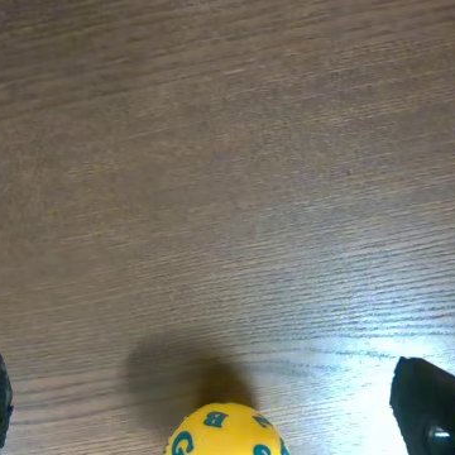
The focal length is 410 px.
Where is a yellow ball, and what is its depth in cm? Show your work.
Pixel: (225, 430)
Edges: (177, 429), (276, 429)
Span in pixels = 276 - 177 = 99 px
True span ≈ 4.9 cm
Depth = focal length * true span / span in pixels = 410 * 4.9 / 99 = 20.3 cm
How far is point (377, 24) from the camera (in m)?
0.200
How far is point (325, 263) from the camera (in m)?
0.222
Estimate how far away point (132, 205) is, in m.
0.215
